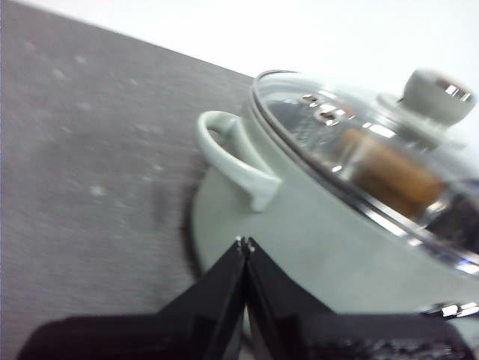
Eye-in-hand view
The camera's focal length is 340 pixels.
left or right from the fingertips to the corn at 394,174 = Right
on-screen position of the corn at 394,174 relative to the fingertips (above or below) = Above
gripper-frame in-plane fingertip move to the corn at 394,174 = Right by 12.5 cm, then down by 2.4 cm
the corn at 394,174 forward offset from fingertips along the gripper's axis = 15.5 cm
